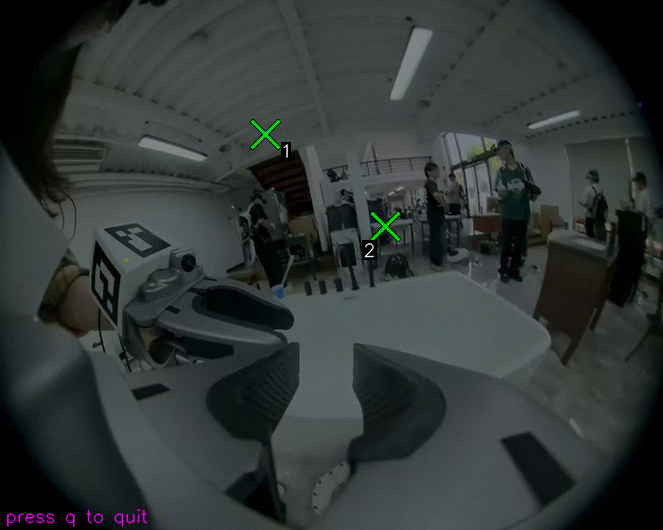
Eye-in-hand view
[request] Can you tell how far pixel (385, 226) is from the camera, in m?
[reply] About 2.7 metres from the camera.
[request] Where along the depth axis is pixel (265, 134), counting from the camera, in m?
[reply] Pixel (265, 134) sits about 2.3 metres away.
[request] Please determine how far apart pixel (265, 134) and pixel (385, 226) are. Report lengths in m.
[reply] 2.9 metres
